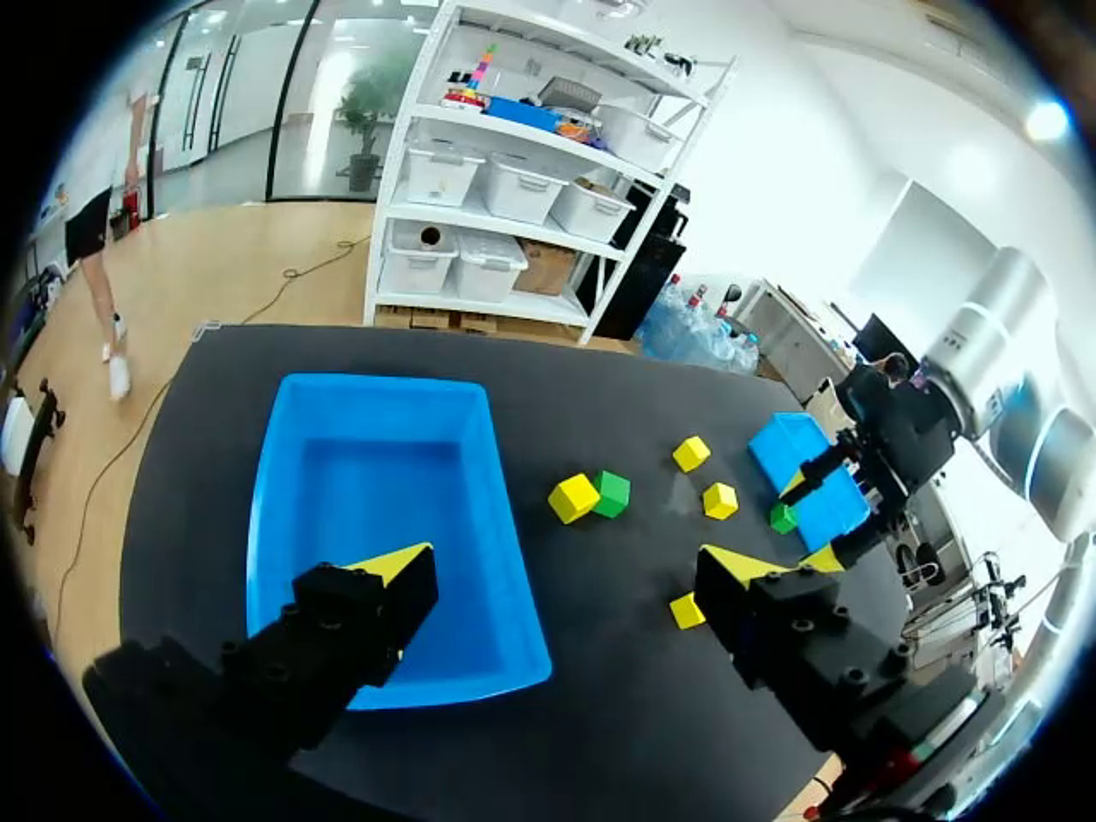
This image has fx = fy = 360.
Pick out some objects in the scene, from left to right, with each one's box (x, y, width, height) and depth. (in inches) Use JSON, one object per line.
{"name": "large blue plastic tray", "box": [247, 373, 304, 336], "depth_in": 10.4}
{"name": "white metal shelf", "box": [375, 279, 214, 48], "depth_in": 69.6}
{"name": "white metal shelf", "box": [387, 182, 236, 78], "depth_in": 46.5}
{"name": "white metal shelf", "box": [411, 103, 250, 85], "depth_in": 38.6}
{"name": "clear plastic storage box", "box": [454, 229, 73, 72], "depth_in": 54.8}
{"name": "clear plastic storage box", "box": [485, 152, 84, 72], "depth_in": 46.0}
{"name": "cardboard box", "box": [514, 238, 61, 58], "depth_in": 64.6}
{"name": "yellow cube", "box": [548, 473, 51, 51], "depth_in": 12.2}
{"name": "green cube", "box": [593, 471, 37, 48], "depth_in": 13.2}
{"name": "plastic water bottle", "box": [640, 274, 45, 86], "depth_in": 76.7}
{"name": "plastic water bottle", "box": [668, 284, 43, 81], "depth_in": 70.9}
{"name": "yellow cube", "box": [670, 593, 36, 37], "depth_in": 11.1}
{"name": "yellow cube", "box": [673, 435, 38, 38], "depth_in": 16.6}
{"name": "yellow cube", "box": [702, 483, 36, 38], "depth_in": 15.1}
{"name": "large blue plastic tray", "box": [748, 413, 122, 138], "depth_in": 18.8}
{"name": "green cube", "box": [769, 502, 29, 32], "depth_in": 16.5}

